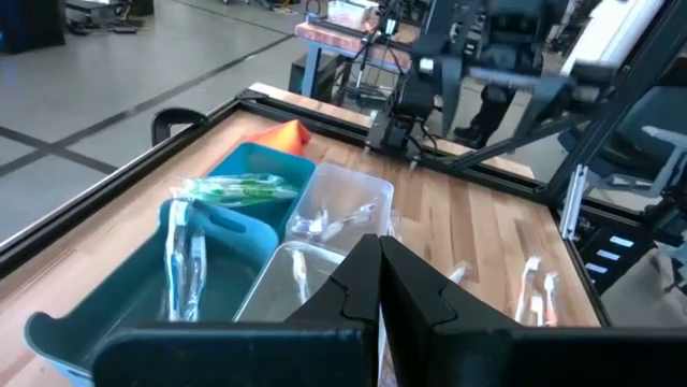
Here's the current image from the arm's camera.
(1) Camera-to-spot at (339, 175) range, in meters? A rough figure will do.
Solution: 0.57 m
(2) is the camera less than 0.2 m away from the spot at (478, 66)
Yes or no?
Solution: no
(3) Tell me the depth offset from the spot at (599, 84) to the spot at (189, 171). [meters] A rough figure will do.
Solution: 0.27 m
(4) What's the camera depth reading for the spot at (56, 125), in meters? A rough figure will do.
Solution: 2.01 m
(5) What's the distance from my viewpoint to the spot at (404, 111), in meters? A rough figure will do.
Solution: 0.72 m
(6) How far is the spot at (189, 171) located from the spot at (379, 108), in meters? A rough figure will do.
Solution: 2.38 m
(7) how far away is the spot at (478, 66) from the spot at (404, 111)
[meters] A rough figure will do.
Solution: 0.37 m
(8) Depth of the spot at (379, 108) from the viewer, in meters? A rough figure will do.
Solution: 2.79 m
